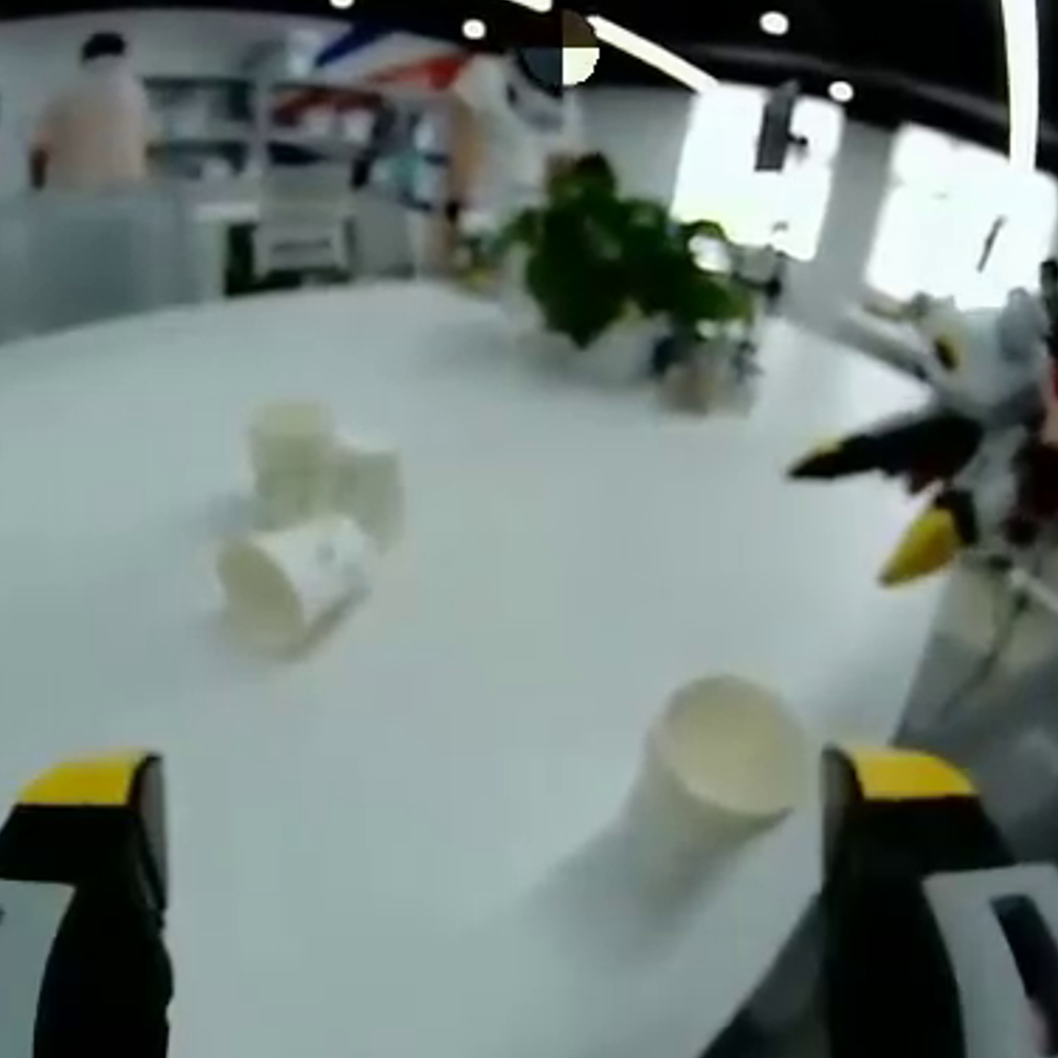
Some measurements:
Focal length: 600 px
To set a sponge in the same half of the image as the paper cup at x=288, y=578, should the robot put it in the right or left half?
left
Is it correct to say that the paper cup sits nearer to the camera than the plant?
yes
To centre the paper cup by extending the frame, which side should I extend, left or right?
left
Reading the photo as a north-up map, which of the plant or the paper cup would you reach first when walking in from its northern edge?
the plant
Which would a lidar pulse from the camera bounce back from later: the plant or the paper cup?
the plant
